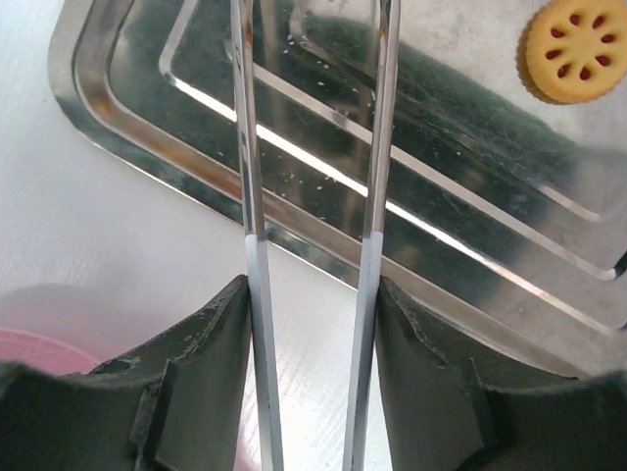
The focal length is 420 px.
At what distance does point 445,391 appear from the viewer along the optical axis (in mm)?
67

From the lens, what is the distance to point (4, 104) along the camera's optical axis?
0.20 metres

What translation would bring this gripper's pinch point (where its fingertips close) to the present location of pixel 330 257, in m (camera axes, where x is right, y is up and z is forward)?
(0.008, 0.006, 0.060)

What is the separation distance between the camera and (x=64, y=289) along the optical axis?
22.2 cm

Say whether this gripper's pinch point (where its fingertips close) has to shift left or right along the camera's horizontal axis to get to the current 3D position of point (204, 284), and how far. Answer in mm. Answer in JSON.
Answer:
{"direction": "left", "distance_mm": 57}

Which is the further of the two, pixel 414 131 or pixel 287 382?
pixel 287 382

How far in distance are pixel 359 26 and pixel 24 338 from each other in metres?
0.21

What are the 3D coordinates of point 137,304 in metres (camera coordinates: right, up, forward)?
(-0.092, -0.036, 0.222)

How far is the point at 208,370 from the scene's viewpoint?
8.3 cm

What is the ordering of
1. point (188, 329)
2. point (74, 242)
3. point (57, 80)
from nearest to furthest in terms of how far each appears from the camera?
point (188, 329) → point (57, 80) → point (74, 242)

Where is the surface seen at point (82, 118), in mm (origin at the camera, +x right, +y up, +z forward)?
(-106, 54, 195)

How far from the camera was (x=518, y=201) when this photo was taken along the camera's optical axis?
202 millimetres

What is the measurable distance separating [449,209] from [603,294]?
0.304 ft

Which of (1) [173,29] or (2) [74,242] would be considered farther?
(2) [74,242]

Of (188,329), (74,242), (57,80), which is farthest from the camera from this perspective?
(74,242)

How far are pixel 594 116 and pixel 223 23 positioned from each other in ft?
0.57

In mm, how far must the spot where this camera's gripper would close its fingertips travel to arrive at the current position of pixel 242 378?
42

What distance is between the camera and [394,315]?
0.359 ft

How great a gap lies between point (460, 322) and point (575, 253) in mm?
66

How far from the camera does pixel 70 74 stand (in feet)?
0.62

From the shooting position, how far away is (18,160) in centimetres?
20.7

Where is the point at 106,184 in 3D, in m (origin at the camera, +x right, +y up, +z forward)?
(-0.102, 0.025, 0.208)

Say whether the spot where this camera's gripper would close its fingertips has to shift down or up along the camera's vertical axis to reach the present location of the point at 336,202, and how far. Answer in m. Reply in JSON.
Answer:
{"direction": "up", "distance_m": 0.033}

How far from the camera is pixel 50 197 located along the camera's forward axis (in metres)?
0.21

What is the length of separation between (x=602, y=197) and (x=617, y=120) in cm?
3.6

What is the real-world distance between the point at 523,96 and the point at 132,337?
0.751ft
